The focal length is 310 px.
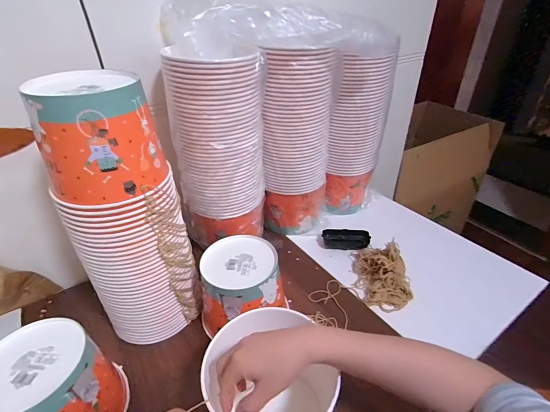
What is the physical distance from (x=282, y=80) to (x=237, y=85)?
100 mm

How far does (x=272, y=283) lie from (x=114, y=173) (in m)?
0.284

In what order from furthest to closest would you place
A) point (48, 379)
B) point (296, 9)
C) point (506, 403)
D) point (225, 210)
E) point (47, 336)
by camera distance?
point (225, 210)
point (296, 9)
point (47, 336)
point (48, 379)
point (506, 403)

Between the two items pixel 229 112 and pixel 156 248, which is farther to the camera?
pixel 229 112

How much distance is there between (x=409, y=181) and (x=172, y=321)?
1.756 meters

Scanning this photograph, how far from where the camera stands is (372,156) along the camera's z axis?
0.771 metres

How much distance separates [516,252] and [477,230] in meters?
0.262

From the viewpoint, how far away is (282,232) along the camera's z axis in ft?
2.644

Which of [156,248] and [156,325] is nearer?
[156,248]

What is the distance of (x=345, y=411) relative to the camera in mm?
440

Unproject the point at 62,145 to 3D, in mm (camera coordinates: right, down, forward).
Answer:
(-245, -69, 359)

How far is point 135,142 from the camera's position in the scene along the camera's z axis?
0.391m

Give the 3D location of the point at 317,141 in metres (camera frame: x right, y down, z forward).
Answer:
(0.090, -0.138, 0.664)

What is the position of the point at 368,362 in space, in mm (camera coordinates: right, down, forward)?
(100, 167, 333)

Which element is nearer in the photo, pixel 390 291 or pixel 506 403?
pixel 506 403

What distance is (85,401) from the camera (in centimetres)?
39.0

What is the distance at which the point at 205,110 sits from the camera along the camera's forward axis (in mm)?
508

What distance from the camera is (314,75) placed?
0.568 metres

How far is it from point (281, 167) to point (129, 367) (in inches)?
18.20

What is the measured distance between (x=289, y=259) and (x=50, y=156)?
0.495 m

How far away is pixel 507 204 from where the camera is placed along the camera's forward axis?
2.189m

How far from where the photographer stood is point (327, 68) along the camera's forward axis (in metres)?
0.577

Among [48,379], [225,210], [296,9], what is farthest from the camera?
[225,210]
